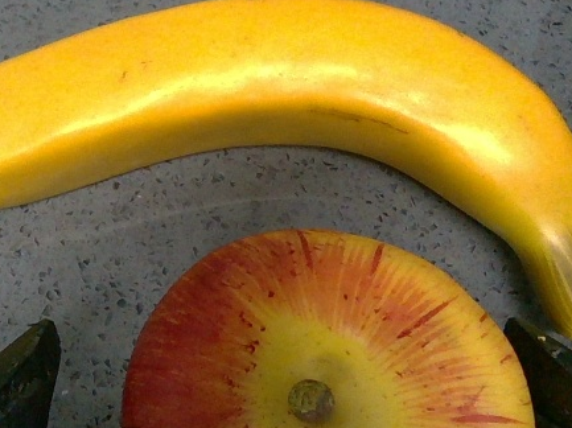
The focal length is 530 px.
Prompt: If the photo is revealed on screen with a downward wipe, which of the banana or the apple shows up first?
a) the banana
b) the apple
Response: a)

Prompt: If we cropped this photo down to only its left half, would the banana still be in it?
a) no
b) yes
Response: a)

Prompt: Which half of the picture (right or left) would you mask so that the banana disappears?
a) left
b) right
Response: b)

